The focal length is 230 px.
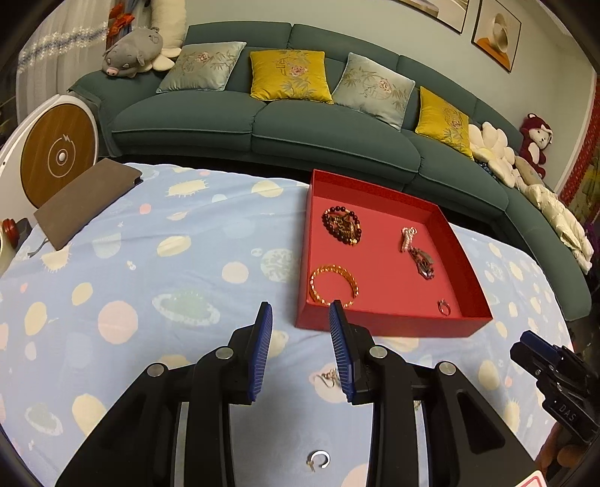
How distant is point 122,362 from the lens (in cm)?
14.8

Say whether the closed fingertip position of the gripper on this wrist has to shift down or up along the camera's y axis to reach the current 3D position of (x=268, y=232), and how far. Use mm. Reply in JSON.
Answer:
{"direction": "up", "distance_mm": 60}

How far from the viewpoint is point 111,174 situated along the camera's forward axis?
303 millimetres

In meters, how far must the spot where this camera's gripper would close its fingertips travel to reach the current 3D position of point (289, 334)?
0.095

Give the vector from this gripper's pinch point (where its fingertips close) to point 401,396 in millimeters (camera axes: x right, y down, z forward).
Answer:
(30, 8, -76)

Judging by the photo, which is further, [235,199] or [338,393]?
[235,199]

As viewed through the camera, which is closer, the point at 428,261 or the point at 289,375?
the point at 289,375

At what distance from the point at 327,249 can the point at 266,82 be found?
105.7cm

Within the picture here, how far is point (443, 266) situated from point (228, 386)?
37.0 centimetres

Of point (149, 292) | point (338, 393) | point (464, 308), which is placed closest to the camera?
point (338, 393)

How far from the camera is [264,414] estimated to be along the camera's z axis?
156 mm

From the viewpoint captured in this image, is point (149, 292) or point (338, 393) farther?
point (149, 292)

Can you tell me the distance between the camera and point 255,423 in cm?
14.9

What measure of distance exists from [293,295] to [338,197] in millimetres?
207

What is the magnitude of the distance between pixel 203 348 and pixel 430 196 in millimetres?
1104

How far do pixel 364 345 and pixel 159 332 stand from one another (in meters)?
0.192

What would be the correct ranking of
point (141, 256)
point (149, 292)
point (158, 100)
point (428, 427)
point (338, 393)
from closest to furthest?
point (428, 427) < point (338, 393) < point (149, 292) < point (141, 256) < point (158, 100)

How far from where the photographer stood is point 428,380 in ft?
0.211

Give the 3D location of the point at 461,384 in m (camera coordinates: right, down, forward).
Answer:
(0.052, 0.044, 0.053)

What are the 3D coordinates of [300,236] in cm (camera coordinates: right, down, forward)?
(-0.2, -2.1, 31.1)

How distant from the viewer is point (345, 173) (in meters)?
0.911

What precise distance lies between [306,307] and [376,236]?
8.09 inches

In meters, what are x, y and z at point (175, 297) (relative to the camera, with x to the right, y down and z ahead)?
(-0.129, 0.047, 0.211)

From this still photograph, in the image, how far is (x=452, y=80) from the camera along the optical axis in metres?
1.086

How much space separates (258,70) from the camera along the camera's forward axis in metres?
0.921

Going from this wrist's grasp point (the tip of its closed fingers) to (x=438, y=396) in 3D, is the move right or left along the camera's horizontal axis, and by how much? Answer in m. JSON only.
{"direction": "right", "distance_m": 0.045}

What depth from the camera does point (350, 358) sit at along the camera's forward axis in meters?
0.075
